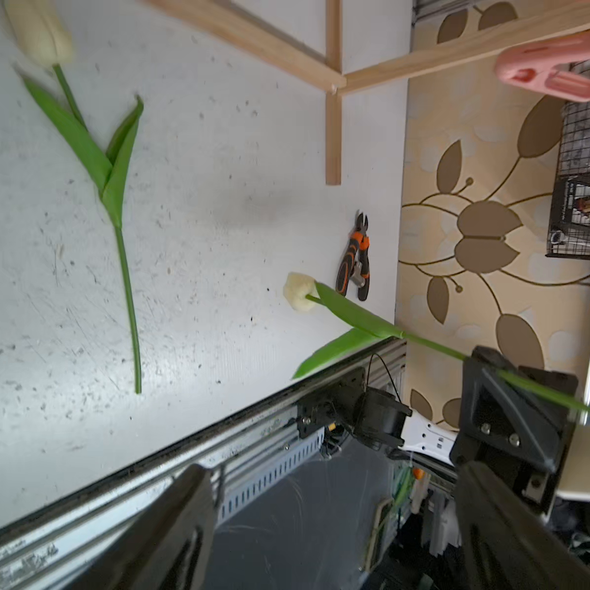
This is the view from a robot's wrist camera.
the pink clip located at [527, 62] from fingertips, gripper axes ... right: 107 millimetres, up: 113 millimetres, forward: 158 millimetres
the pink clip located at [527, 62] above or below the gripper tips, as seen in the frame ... above
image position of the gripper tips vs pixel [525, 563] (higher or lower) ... higher
